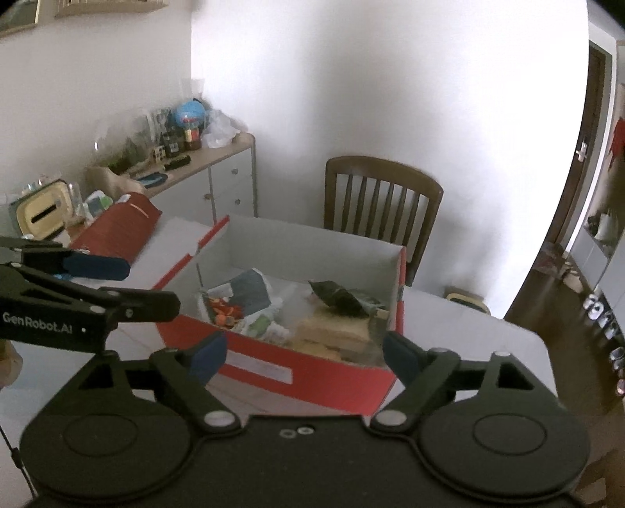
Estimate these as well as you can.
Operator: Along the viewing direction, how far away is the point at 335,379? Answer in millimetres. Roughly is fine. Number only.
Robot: 259
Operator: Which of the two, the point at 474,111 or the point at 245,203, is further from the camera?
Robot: point at 245,203
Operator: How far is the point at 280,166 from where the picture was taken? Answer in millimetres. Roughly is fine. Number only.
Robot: 1188
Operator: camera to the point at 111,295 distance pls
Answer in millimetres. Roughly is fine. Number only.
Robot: 119
